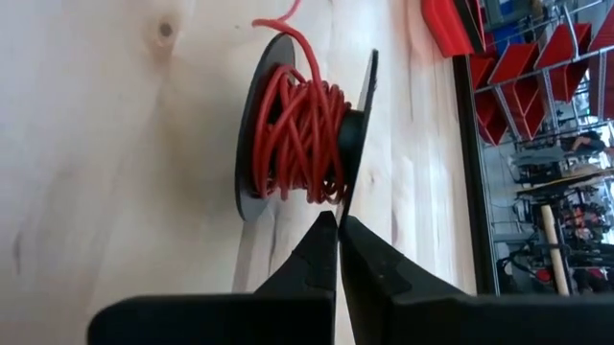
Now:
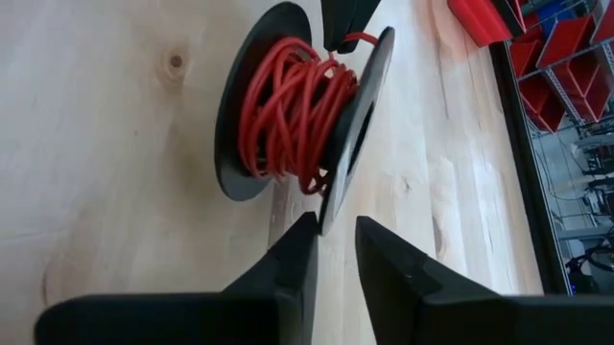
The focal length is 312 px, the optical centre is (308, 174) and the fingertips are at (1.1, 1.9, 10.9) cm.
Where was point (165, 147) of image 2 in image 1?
[151, 120]
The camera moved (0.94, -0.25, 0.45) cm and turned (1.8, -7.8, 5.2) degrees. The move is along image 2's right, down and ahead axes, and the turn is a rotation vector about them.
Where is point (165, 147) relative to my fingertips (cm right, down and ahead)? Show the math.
Same point in image 1: (151, 120)
Lens distortion: small
Without the rotation = (151, 120) rotated by (-1.8, 7.8, -5.2) degrees = (198, 144)
Parallax in x = 198 - 165 = 33 px
Pixels from centre = 198 - 308 = -110 px
Depth = (focal length * move right - pixels from centre * move ahead) / parallax = (312 * 0.94 - (-110) * 0.45) / 33 = (293.28 - (-49.5)) / 33 = 342.78 / 33 = 10.4 cm
Right of the camera = (x - centre x) * depth / focal length = (165 - 308) * 10.4 / 312 = -4.8 cm
Down from the camera = (y - centre y) * depth / focal length = (147 - 174) * 10.4 / 312 = -0.9 cm
Offset = (right, down, depth) - fingertips = (-4.8, -0.9, 10.4) - (1.1, 1.9, 10.9) = (-5.9, -2.8, -0.5) cm
Would the fingertips close on that exact spot? no
